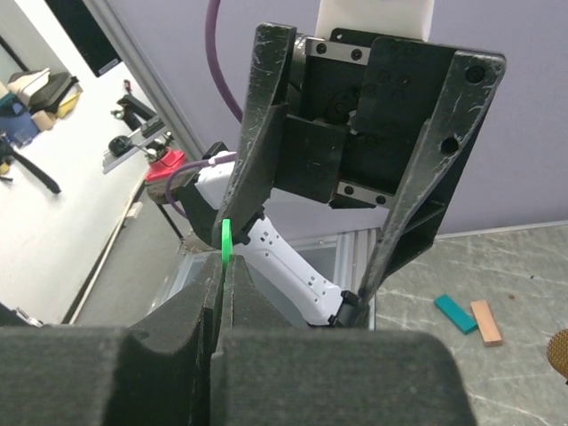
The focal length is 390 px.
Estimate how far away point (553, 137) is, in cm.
63.6
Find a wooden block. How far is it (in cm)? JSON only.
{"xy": [482, 312], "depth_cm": 63.8}
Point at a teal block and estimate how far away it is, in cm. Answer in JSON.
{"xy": [445, 303], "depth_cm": 68.0}
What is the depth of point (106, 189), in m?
3.088
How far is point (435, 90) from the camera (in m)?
0.194
